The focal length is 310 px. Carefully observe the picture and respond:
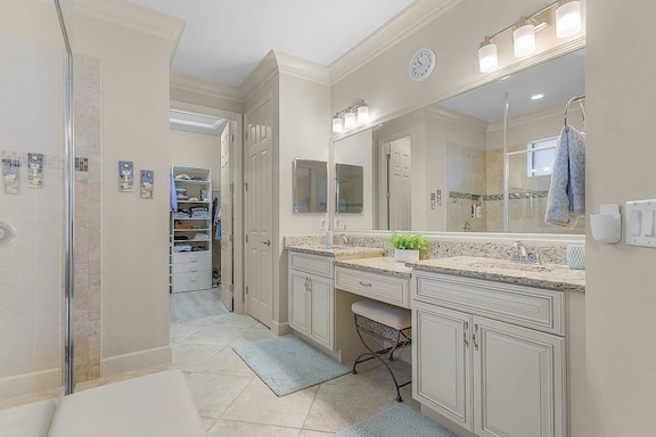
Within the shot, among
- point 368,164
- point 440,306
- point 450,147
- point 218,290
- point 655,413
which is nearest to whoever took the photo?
point 655,413

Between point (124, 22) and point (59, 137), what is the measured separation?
4.17 ft

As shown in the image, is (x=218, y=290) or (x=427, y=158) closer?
(x=427, y=158)

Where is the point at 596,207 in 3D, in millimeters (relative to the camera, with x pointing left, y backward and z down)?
(-789, -912, -32)

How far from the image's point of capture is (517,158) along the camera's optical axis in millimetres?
1793

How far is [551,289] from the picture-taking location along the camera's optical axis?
3.79 ft

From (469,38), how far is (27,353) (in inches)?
112

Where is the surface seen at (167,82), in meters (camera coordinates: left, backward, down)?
(1.30, -2.53, -1.11)

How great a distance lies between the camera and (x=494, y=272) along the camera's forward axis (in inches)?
52.3

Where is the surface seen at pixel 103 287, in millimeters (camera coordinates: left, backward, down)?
(1636, -2272, 502)

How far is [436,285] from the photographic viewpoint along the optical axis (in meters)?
1.58

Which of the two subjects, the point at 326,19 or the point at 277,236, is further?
the point at 277,236

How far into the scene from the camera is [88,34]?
7.34 ft

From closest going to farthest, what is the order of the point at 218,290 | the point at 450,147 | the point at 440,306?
1. the point at 440,306
2. the point at 450,147
3. the point at 218,290

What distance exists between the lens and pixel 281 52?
116 inches

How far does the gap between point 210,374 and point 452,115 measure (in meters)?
2.52

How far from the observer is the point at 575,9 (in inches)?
57.2

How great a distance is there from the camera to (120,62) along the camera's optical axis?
7.68ft

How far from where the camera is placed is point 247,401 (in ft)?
6.35

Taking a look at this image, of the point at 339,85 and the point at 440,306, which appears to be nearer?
the point at 440,306

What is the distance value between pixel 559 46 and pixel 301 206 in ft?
7.38

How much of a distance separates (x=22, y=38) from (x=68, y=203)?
0.96 metres

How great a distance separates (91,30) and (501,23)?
9.10 feet
